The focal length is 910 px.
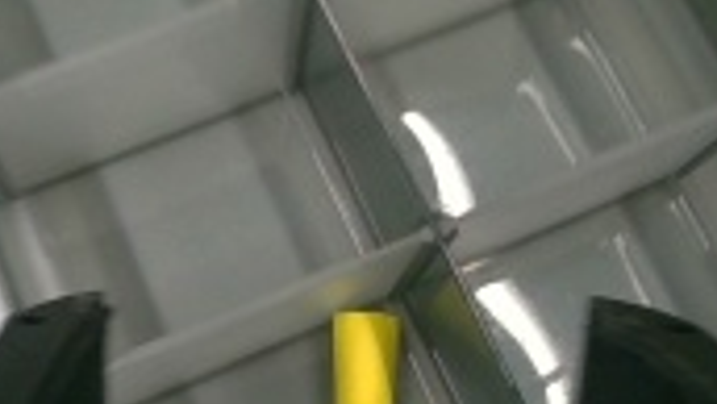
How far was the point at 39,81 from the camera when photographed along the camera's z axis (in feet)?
0.46

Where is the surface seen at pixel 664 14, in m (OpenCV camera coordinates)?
(0.063, -0.039, 0.203)

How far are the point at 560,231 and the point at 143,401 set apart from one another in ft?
0.29

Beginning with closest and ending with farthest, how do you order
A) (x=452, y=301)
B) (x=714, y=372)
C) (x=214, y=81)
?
1. (x=714, y=372)
2. (x=452, y=301)
3. (x=214, y=81)

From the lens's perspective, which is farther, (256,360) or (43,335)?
(256,360)

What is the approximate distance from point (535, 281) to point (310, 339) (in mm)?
47

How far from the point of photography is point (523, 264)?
18.5 cm

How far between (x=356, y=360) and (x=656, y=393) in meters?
0.08

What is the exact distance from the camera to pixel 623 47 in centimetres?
20.1

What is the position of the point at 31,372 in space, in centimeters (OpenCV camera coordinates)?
(-2.9, 1.5, 7.7)

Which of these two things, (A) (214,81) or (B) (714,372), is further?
(A) (214,81)

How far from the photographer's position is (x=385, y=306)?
176mm

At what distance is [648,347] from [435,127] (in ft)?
0.36

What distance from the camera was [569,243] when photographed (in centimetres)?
18.8

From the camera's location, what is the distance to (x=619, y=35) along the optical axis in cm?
20.2

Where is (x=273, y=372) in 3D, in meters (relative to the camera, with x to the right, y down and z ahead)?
(-0.017, 0.033, 0.172)

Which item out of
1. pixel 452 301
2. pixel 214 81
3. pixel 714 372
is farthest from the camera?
pixel 214 81

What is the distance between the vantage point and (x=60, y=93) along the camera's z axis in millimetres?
148

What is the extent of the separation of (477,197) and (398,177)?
0.137ft

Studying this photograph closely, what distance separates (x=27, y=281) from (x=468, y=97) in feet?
0.32

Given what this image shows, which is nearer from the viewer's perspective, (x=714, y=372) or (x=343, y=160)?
(x=714, y=372)

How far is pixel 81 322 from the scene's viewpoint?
88mm

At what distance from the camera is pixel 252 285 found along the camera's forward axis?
0.581 feet
